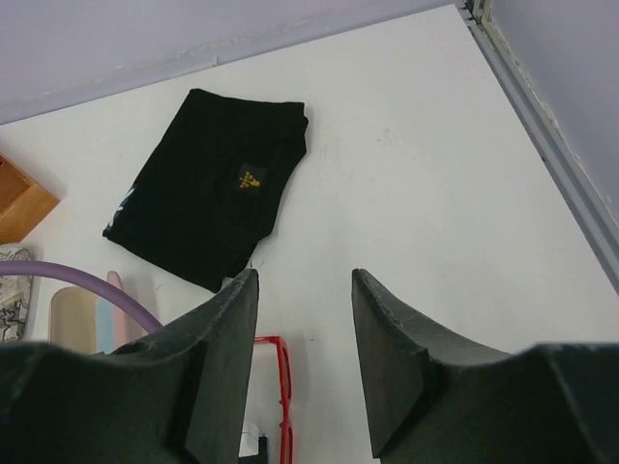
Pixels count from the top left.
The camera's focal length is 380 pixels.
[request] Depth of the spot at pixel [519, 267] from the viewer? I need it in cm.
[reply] About 40.6 cm from the camera.
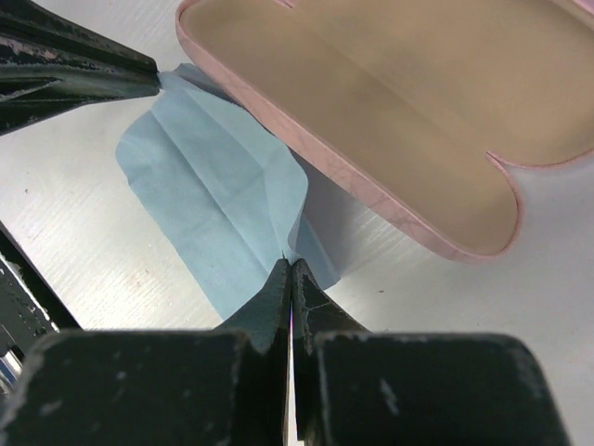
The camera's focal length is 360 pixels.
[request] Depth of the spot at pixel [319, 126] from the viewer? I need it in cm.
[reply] About 14.7 cm from the camera.
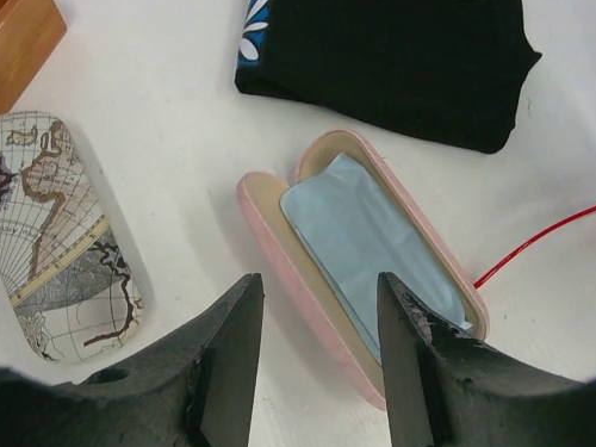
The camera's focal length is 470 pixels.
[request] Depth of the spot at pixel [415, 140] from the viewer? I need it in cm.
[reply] About 33.9 cm from the camera.
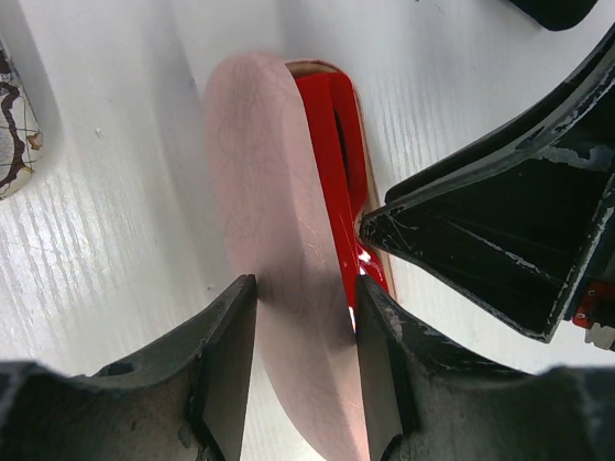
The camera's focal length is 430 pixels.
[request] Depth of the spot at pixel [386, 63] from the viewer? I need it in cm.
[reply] About 21.1 cm from the camera.
